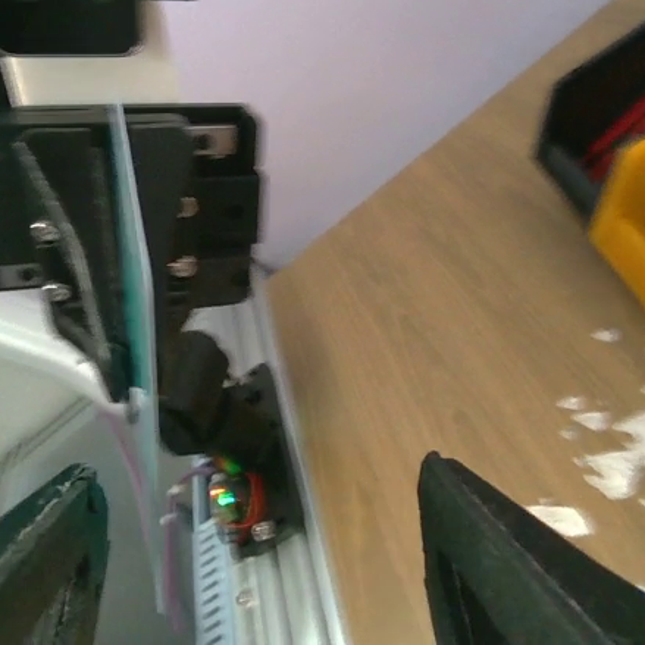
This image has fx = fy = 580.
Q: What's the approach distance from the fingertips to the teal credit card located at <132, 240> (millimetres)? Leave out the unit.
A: 57
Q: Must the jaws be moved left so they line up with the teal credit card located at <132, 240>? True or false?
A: True
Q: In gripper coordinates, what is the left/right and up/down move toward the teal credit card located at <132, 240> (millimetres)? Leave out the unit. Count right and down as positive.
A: -31, -23
